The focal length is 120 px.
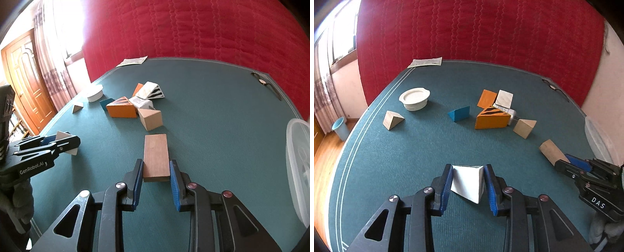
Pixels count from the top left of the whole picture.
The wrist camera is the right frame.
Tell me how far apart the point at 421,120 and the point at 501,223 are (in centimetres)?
19.8

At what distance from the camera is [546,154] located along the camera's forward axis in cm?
16.1

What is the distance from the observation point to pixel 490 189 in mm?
84

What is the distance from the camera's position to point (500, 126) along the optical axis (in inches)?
8.01

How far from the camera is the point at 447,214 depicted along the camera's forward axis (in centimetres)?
11.0

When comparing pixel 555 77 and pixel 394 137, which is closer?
pixel 394 137

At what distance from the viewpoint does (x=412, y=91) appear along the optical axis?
22.5 cm

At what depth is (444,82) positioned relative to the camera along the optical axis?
12.14 inches

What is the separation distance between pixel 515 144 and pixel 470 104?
126 mm

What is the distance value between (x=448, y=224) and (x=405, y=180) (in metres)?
0.076

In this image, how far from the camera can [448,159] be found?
15.7cm

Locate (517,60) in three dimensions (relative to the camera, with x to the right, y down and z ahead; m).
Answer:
(0.249, -0.395, 0.496)

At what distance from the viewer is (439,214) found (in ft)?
0.209

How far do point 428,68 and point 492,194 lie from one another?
46.2 cm

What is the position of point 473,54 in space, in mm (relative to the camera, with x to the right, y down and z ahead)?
(20, -394, 483)

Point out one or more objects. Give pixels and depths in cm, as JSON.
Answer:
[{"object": "green table", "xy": [391, 164], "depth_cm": 13.8}]

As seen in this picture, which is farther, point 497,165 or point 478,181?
point 497,165

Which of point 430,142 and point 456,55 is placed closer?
point 430,142
